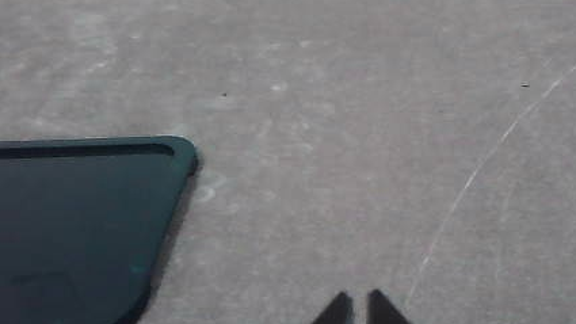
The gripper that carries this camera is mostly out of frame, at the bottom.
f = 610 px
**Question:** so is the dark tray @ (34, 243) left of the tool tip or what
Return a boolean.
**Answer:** True

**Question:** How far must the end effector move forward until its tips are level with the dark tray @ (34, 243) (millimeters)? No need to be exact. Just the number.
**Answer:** 172

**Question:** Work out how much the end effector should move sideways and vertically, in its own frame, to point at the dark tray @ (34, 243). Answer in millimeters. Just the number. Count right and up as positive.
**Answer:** (-164, -78)

